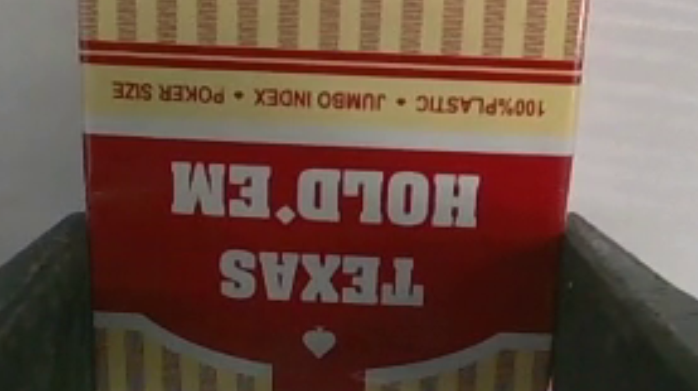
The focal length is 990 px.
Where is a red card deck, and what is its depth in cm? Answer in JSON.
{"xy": [336, 84], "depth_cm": 12.4}
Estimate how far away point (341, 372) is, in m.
0.134
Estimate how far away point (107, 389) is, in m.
0.135
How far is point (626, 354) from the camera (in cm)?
10.2
